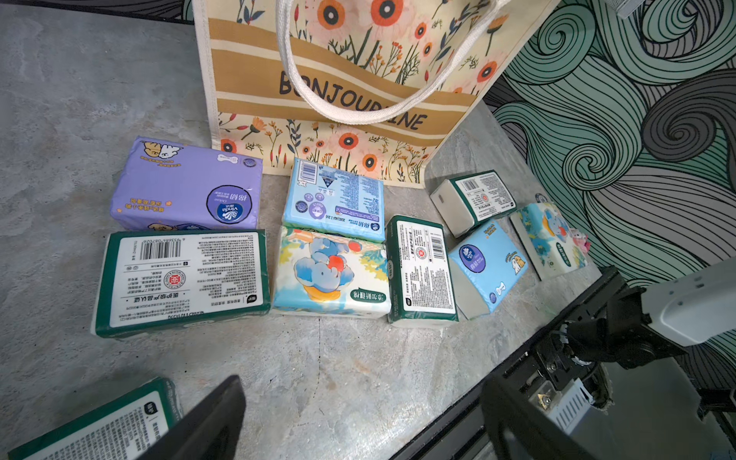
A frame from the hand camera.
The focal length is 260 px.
Which one is deeper in the image, pixel x=446, y=123 or pixel x=567, y=50?
A. pixel x=567, y=50
B. pixel x=446, y=123
A
Range to pixel x=416, y=435?
A. 32 cm
B. 17 cm
A
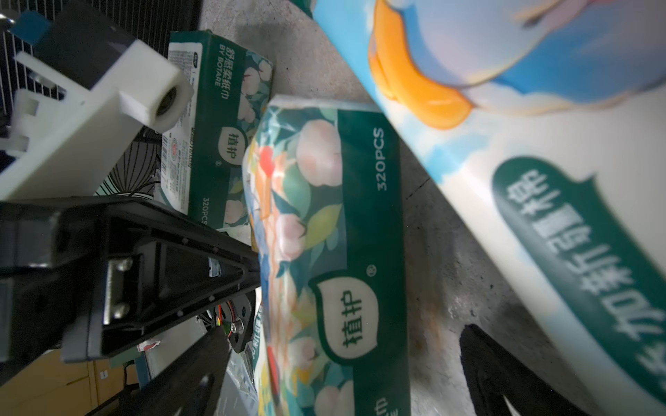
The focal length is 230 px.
Which one is deeper in the image, pixel x=455, y=179 or pixel x=375, y=253?
A. pixel x=375, y=253
B. pixel x=455, y=179
A
Range to pixel x=314, y=156?
A. 8 cm
B. 4 cm
A
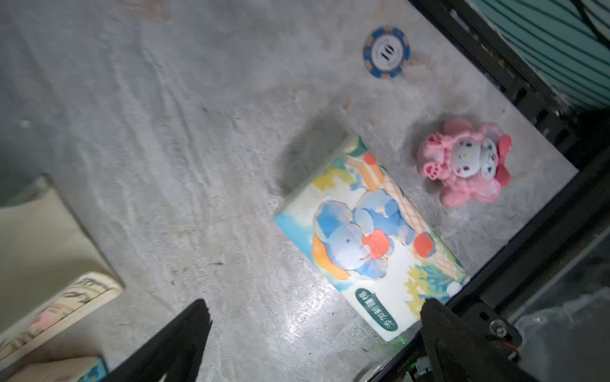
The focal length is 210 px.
Range to pixel x=232, y=244?
A. 35 cm
B. 24 cm
B
